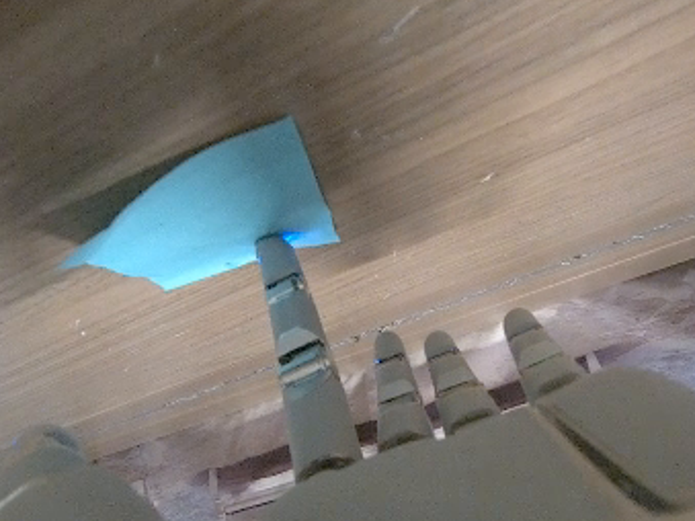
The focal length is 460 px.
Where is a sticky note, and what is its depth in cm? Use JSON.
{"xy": [206, 212], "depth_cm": 13.7}
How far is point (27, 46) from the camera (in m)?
0.08
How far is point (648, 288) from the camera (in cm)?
63.3
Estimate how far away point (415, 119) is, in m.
0.13
